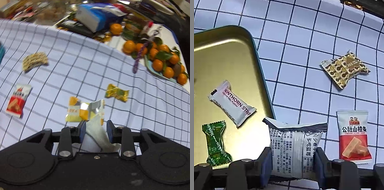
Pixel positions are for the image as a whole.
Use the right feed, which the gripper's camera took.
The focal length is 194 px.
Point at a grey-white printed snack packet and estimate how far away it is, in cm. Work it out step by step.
Location: (294, 145)
Edges: (291, 178), (295, 124)
Size in the image = sqrt((295 - 291)**2 + (178 - 124)**2) = 54 px
Actual size ~ 4.1 cm
Distance from the camera = focal length * actual size / size in the image = 194 * 4.1 / 54 = 14.7 cm
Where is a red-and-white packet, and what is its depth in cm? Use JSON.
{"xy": [353, 137], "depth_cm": 25.9}
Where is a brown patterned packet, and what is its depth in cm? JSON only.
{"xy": [344, 67], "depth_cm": 28.2}
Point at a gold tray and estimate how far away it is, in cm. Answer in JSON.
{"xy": [230, 54], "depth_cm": 28.5}
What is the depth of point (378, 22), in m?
0.305
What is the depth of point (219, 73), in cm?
27.4
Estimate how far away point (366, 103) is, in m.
0.291
